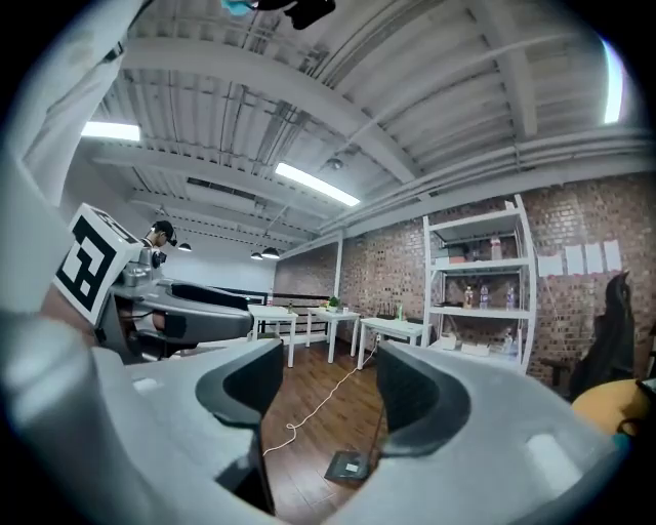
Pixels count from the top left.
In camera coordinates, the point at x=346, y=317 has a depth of 2389 mm.
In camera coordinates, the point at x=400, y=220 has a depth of 2508 mm.
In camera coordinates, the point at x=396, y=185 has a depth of 2420 mm.
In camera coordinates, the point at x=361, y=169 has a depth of 2204 mm.
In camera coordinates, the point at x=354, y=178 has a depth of 2436 mm.
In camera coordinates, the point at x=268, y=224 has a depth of 4275 mm.
